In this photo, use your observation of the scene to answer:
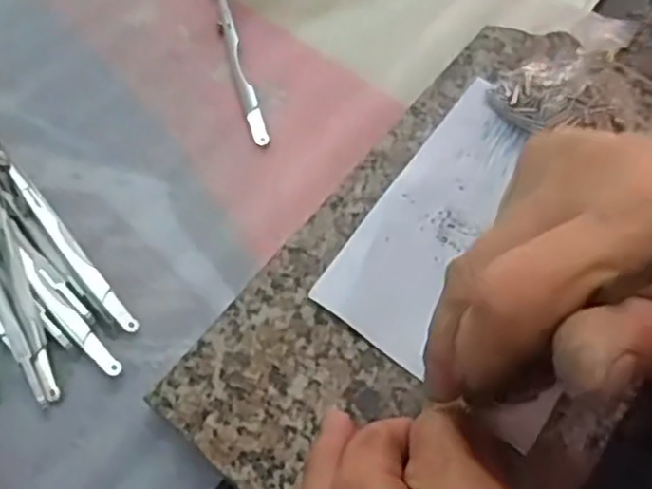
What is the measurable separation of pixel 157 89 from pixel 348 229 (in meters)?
0.127

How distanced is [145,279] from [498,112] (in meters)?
0.167

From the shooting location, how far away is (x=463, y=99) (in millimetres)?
300

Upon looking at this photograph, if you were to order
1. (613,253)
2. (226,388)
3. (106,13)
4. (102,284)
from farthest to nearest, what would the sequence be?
(106,13), (102,284), (226,388), (613,253)

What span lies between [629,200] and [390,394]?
0.117 meters

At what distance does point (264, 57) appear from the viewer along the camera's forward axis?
33.5 centimetres

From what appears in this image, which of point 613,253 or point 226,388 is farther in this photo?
point 226,388

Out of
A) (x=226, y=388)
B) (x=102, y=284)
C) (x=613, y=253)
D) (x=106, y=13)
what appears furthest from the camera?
(x=106, y=13)

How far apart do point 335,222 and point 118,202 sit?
102mm

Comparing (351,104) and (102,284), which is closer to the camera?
(102,284)

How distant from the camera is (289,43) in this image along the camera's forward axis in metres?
0.339

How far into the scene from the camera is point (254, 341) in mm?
252

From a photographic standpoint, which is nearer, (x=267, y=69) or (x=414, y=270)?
(x=414, y=270)

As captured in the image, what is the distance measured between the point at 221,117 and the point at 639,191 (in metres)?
0.204

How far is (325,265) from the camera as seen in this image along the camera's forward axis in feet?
0.870

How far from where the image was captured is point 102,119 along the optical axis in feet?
1.034

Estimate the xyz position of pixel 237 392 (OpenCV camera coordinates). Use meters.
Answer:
(-0.032, 0.052, 0.244)

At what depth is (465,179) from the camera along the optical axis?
0.926 feet

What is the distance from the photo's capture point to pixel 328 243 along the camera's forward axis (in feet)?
0.883

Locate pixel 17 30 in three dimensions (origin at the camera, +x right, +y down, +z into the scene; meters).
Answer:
(-0.156, -0.108, 0.327)

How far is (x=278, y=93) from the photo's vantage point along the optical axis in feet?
1.077

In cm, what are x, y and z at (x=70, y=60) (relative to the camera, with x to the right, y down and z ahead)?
(-12.7, -9.2, 32.5)
